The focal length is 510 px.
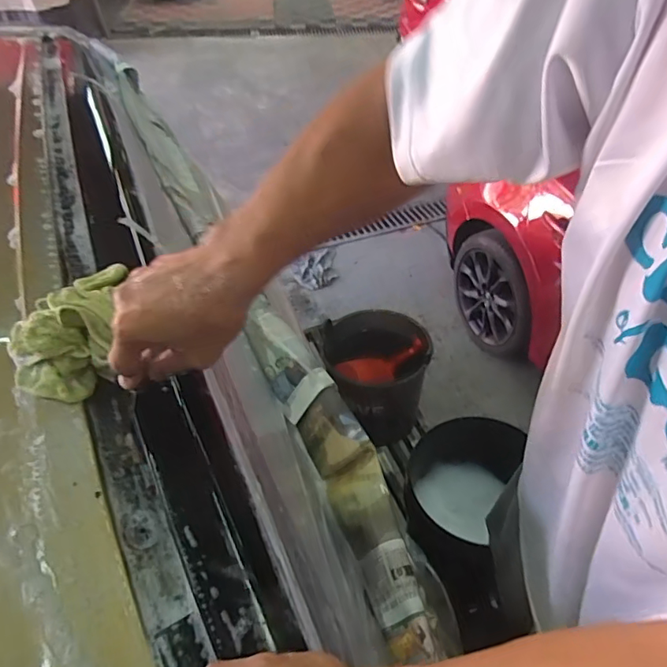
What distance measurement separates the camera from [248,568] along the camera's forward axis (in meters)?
0.38

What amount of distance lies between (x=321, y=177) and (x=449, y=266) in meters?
2.57

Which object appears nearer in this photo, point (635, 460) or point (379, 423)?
point (635, 460)

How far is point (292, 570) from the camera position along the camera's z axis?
414mm

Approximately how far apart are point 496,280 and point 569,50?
233.4 cm

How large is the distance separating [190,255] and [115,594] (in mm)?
251

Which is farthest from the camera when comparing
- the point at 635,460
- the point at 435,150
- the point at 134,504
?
the point at 134,504

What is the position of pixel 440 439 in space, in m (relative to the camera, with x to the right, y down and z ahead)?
(0.235, 0.232, 1.083)

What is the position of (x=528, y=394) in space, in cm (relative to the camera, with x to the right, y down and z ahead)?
(94.6, 29.7, 237.9)

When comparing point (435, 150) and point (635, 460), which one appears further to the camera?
point (435, 150)

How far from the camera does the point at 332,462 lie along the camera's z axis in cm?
62.9

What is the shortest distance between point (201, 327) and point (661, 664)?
339 mm

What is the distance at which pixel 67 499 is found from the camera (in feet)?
1.33

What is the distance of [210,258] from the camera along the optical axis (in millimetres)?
383

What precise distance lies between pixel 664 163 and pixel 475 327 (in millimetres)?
2605

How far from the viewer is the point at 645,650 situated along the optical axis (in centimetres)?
22.2

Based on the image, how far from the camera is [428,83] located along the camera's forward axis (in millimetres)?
322

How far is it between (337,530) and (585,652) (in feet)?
1.19

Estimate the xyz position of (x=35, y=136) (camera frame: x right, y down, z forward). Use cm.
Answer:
(-45.6, -30.1, 86.3)

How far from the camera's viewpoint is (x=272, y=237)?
1.198ft

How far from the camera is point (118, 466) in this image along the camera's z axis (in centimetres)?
43.9

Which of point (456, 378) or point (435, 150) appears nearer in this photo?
point (435, 150)

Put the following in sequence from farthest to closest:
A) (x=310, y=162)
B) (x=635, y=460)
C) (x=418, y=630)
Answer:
(x=418, y=630), (x=310, y=162), (x=635, y=460)
